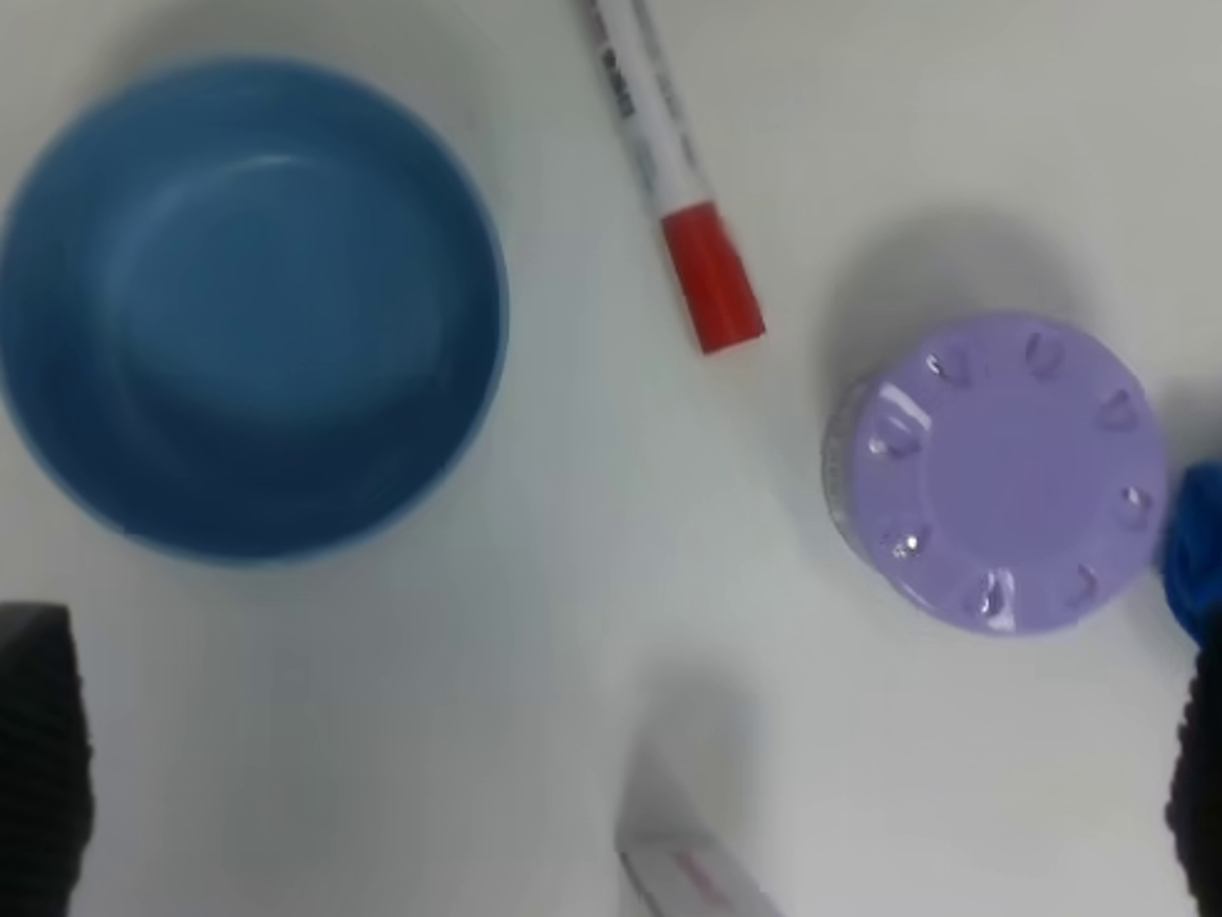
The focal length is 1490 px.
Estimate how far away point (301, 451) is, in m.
0.362
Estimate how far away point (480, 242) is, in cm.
34.0
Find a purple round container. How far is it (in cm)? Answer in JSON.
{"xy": [994, 470], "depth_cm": 35.0}
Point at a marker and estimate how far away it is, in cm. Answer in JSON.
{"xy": [726, 311], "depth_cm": 36.9}
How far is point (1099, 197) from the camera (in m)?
0.404
